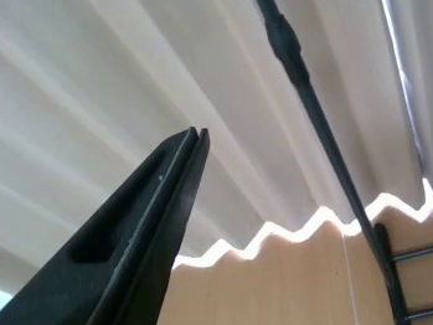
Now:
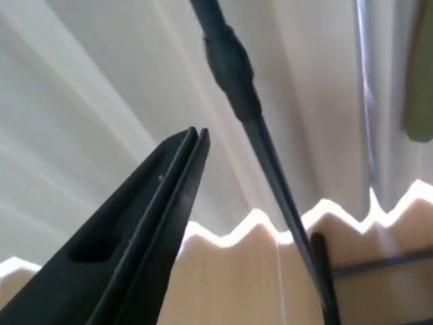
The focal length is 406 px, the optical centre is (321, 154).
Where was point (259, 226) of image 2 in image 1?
[327, 221]
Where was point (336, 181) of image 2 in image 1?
[392, 177]
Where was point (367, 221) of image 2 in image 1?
[424, 210]
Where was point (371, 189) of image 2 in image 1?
[425, 180]
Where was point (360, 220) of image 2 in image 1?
[417, 209]
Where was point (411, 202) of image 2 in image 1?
out of view
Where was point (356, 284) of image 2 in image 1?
[418, 267]
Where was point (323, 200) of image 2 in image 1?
[382, 194]
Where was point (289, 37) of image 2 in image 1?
[333, 40]
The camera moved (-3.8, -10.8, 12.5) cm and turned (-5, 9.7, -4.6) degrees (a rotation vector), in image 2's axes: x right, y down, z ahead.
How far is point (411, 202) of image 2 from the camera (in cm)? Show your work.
Same point in image 1: out of view, so can't triangulate
Depth by eye ≈ 112.2 cm
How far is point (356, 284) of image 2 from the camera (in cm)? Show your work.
Same point in image 1: (418, 267)
Lens distortion: small
Corrected for the turn = (418, 267) rotated by (5, -9.7, 4.6) degrees = (339, 232)
Shift in y = 232 − 284 = -52 px
Pixels from centre = 232 − 154 = 78 px
Depth = (focal length × move down − pixels from centre × move ahead) / shift = (406 × (-10.8) − 78 × 12.5) / (-52) = (-4384.8 − 975) / (-52) = -5359.8 / (-52) = 103.1 cm
